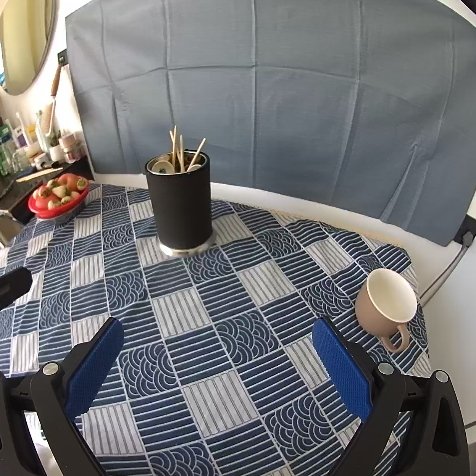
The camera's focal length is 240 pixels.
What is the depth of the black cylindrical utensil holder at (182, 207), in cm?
40.1
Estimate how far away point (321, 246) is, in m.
0.432
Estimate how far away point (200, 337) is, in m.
0.317
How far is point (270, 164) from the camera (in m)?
0.510
